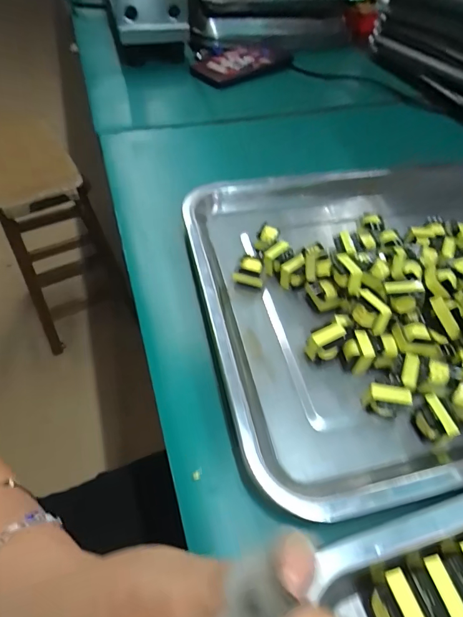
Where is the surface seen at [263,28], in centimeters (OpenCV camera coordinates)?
(5.3, -46.5, 64.0)

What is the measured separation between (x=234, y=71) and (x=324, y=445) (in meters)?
0.553

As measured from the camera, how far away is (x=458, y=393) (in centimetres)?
24.2

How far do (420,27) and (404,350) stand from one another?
52.1 cm

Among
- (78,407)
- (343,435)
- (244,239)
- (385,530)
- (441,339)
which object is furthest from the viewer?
(78,407)

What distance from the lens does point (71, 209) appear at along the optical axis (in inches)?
48.01

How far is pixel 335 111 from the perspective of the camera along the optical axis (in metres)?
0.525

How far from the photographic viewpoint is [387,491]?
0.668 feet

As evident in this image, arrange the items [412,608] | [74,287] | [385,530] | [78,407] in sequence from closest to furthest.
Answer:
[412,608], [385,530], [74,287], [78,407]

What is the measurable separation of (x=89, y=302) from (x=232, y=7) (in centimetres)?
86.6

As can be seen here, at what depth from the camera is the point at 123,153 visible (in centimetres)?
42.6

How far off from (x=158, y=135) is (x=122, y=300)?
824mm

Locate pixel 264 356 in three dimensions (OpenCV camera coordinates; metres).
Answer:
(0.023, 0.034, 0.276)

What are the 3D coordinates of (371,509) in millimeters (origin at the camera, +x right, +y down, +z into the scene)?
(72, 103, 198)

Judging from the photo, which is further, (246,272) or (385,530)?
(246,272)

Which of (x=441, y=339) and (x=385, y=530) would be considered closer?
(x=385, y=530)

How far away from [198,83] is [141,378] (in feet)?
3.153

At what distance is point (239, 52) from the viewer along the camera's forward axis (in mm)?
597

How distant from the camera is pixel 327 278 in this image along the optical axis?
0.292m

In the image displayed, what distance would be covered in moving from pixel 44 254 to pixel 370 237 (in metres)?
1.302

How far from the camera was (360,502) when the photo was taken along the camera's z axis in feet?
0.654

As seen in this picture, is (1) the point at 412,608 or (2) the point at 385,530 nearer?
(1) the point at 412,608

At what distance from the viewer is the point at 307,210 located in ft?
1.270
